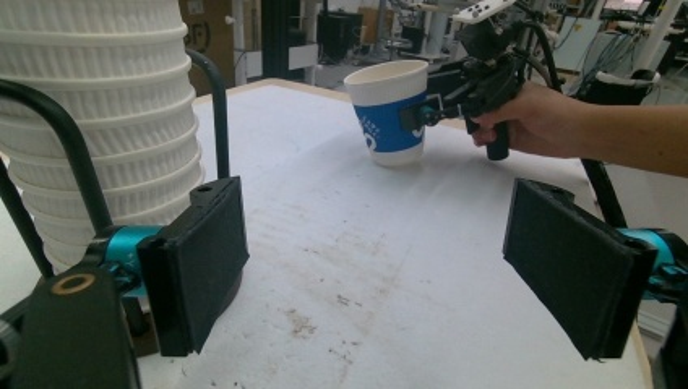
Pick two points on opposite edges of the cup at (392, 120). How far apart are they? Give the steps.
Actual size ≈ 11.3 cm
Endpoints: (384, 64), (399, 164)
Size in the image = √((399 − 384)² + (164 − 64)²) = 101 px
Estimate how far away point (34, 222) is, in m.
0.157
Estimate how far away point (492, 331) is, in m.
0.205
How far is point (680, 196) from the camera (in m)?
1.982
